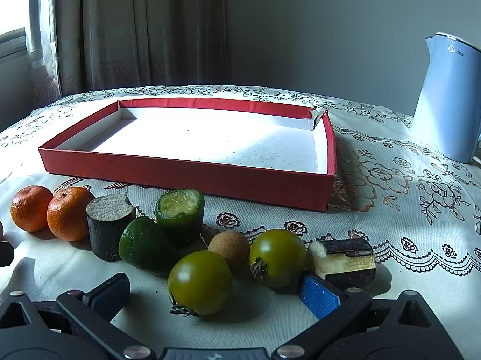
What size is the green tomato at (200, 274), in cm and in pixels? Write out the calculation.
Physical span ≈ 3.3 cm
Opposite edges: (200, 250), (200, 314)
Apparent span = 314 - 250 = 64 px
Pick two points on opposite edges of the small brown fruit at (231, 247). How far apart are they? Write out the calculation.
Physical span ≈ 2.3 cm
Opposite edges: (217, 234), (246, 261)
Apparent span = √((246 - 217)² + (261 - 234)²) = 40 px
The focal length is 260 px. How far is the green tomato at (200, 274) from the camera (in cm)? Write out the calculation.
Distance = focal length × physical span / apparent span = 260 × 3.3 / 64 = 13.4 cm
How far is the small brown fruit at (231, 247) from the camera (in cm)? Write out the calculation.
Distance = focal length × physical span / apparent span = 260 × 2.3 / 40 = 14.9 cm
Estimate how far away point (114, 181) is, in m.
0.248
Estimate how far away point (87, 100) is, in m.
0.542
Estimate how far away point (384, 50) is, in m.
0.749
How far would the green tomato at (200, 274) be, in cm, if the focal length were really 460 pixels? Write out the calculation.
Distance = focal length × physical span / apparent span = 460 × 3.3 / 64 = 23.7 cm
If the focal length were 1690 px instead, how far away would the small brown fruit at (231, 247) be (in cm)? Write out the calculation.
Distance = focal length × physical span / apparent span = 1690 × 2.3 / 40 = 97.2 cm
